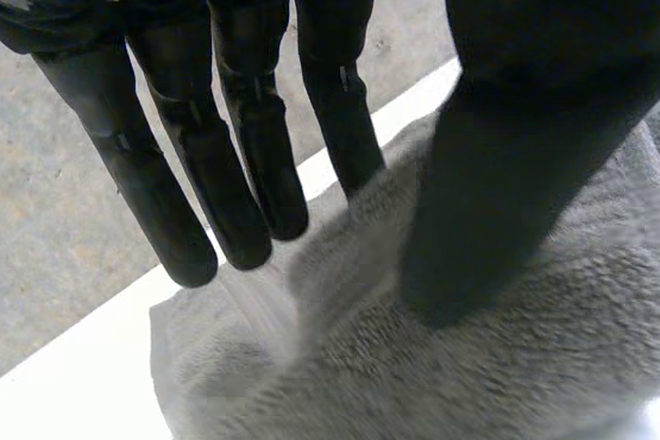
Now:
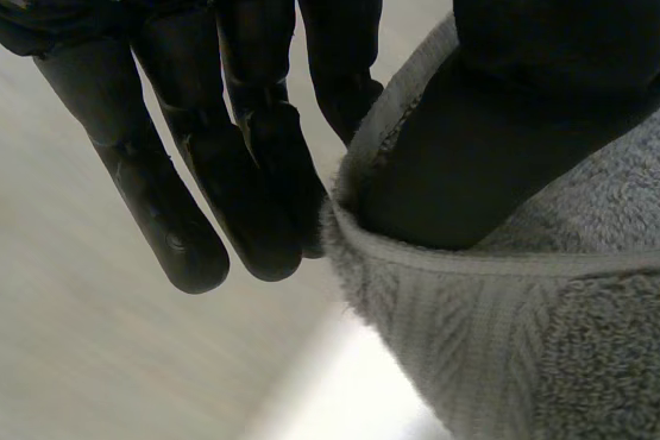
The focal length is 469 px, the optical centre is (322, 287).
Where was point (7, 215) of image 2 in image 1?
out of view
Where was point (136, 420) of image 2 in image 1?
out of view
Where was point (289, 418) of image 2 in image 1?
[133, 282]
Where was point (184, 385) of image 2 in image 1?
[30, 210]
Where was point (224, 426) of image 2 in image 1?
[61, 266]
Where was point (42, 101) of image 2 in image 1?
out of view
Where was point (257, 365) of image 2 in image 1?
[116, 219]
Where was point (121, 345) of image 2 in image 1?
out of view
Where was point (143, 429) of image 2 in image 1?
out of view
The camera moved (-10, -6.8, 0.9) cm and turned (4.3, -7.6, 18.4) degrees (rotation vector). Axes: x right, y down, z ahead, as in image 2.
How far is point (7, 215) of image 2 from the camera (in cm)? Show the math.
In image 1: out of view, so can't triangulate
Depth by eye ~ 49.4 cm
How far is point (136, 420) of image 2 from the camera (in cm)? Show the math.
In image 1: out of view, so can't triangulate
Depth by eye ~ 54.4 cm
